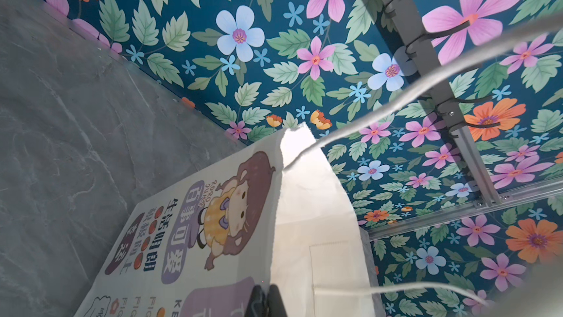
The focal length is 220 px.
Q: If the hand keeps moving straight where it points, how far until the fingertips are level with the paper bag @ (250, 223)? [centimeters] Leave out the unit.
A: 4.0
